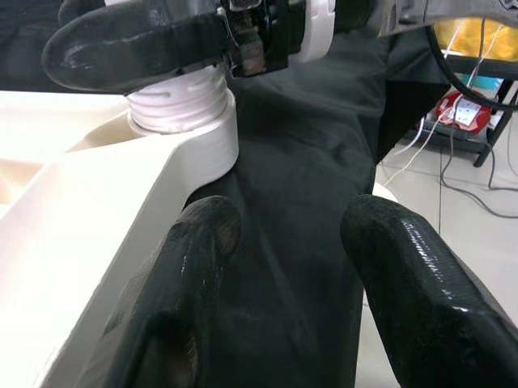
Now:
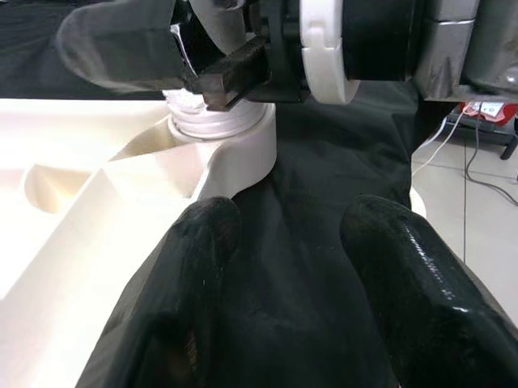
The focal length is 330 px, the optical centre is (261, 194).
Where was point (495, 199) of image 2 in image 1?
[468, 205]
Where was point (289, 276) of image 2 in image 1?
[246, 272]
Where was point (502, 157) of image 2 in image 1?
[475, 164]
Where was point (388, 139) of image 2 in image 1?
[354, 138]
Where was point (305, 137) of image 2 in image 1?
[273, 134]
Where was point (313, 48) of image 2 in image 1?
moved
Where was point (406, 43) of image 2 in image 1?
moved
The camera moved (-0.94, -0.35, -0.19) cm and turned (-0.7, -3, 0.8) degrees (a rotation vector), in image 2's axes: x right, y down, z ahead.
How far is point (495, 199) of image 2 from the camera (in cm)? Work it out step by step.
In image 1: (468, 205)
Lens distortion: small
With the camera's turn undone = (468, 205) rotated by (0.7, 3, -0.8) degrees = (493, 198)
Disparity in x = 493 − 495 = -2 px, too small to triangulate
Depth by eye ≈ 97.9 cm
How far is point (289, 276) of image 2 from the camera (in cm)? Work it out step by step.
In image 1: (246, 272)
Lens distortion: small
With the camera's turn undone = (246, 272) rotated by (0.7, 3, -0.8) degrees = (264, 268)
Disparity in x = 264 − 289 = -25 px
Pixels from centre = 264 − 261 = 3 px
Depth = (focal length × move right − pixels from centre × move ahead) ÷ disparity = (330 × (-0.94) − 3 × (-0.19)) ÷ (-25) = (-310.2 − (-0.57)) ÷ (-25) = -309.63 ÷ (-25) = 12.4 cm
